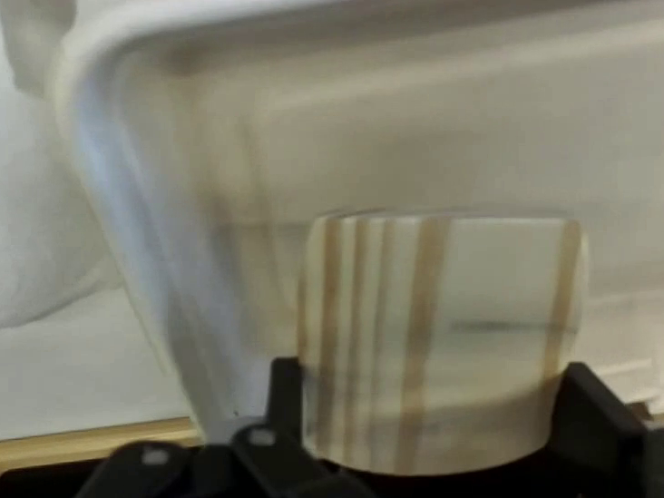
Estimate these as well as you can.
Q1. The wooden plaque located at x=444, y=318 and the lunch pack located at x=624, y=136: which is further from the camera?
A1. The lunch pack, it's more distant.

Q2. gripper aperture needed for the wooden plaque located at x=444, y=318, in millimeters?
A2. Approximately 65 millimeters.

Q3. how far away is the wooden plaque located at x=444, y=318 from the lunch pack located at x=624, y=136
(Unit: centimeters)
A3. Just about 8 centimeters.

